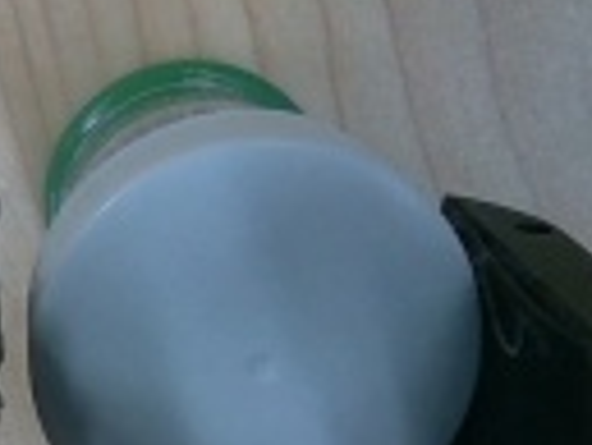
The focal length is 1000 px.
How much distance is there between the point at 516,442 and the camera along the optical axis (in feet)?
0.283

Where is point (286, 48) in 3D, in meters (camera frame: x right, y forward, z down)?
(-0.002, 0.137, -0.023)

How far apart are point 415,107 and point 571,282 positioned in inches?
2.37

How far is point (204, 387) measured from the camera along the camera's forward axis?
0.077 metres

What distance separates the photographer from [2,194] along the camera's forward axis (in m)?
0.133

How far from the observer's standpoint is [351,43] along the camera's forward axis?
0.138 m

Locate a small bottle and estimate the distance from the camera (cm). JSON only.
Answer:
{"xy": [254, 346], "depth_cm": 7.8}

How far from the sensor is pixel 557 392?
8.1cm

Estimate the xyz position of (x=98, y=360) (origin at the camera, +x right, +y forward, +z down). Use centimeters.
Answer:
(-1.5, 7.6, 1.1)

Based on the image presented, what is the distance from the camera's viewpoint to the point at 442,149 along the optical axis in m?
0.146

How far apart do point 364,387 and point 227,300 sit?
0.013 metres

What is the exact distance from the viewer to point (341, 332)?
80mm

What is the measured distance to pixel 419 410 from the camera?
84 millimetres
